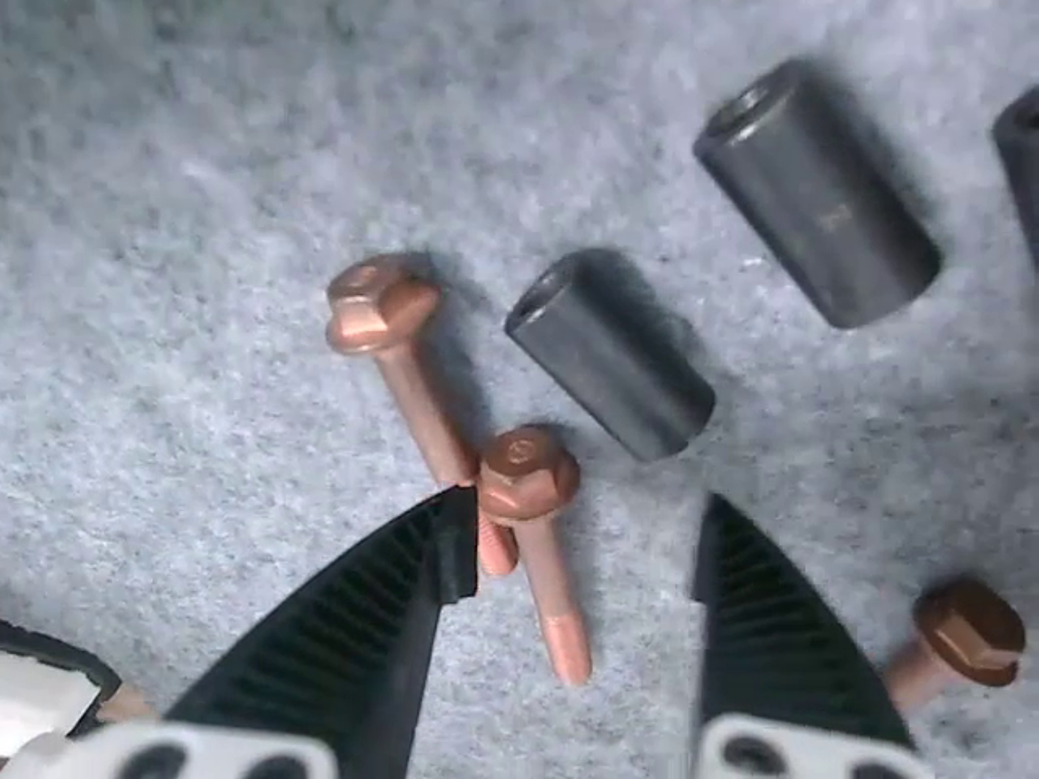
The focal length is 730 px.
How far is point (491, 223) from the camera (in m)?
0.12
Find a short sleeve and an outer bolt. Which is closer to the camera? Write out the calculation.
Short sleeve: at (609, 378), depth ≈ 11.6 cm
Outer bolt: at (958, 638), depth ≈ 13.9 cm
Depths: 11.6 < 13.9
Closer: short sleeve
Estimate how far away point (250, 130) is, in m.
0.12
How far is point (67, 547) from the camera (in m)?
0.19
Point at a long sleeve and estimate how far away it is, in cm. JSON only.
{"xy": [820, 195], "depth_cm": 9.5}
